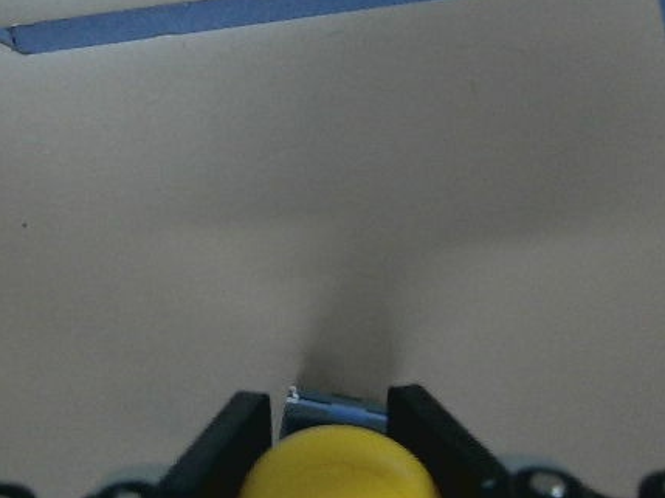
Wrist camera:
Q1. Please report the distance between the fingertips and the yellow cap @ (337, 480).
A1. 4.4cm

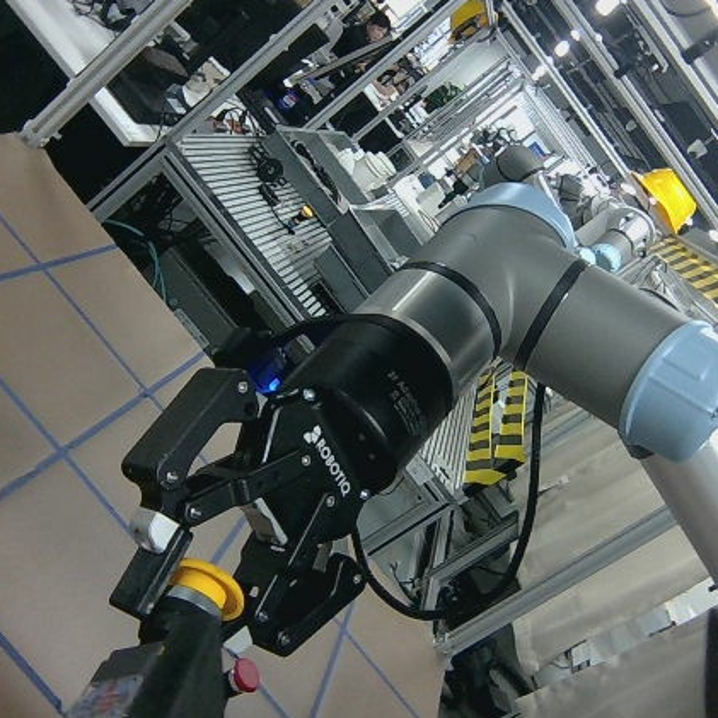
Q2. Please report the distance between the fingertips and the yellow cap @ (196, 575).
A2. 22.5cm

